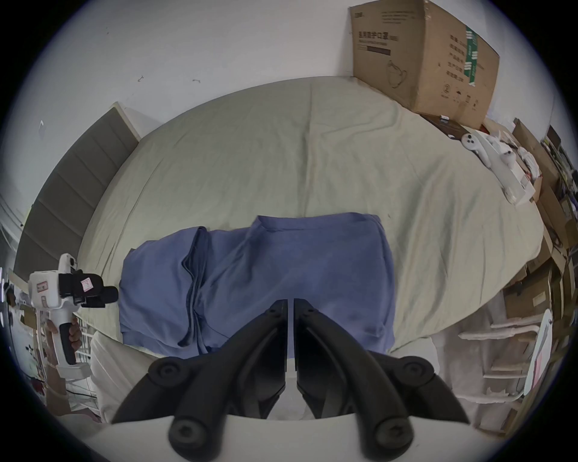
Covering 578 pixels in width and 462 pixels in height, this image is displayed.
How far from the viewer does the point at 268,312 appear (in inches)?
3.44

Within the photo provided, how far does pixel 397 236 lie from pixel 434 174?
19.9 centimetres

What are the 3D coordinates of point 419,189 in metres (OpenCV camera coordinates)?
(0.234, -0.074, 0.243)

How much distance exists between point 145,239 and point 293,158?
35.8 cm

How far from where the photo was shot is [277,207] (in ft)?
0.866

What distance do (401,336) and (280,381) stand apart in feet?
0.554

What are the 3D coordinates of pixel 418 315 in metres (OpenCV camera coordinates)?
(0.164, 0.106, 0.159)

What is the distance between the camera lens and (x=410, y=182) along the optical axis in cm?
25.4

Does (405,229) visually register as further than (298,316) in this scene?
Yes

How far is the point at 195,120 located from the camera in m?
0.589

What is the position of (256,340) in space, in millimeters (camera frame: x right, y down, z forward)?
(-14, 47, 62)

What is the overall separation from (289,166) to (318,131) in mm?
144

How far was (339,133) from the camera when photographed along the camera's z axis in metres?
0.347

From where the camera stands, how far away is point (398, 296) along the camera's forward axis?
0.175m

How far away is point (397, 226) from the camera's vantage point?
0.219 metres

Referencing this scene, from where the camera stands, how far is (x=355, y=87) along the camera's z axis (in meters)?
0.559

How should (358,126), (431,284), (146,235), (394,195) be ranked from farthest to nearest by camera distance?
1. (358,126)
2. (146,235)
3. (394,195)
4. (431,284)

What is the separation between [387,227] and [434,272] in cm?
9.7

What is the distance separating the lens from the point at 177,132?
1.849ft

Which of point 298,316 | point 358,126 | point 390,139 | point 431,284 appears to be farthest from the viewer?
point 358,126

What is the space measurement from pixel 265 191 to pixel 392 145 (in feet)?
0.993

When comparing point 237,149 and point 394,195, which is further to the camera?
point 237,149

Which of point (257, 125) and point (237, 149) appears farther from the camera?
point (257, 125)
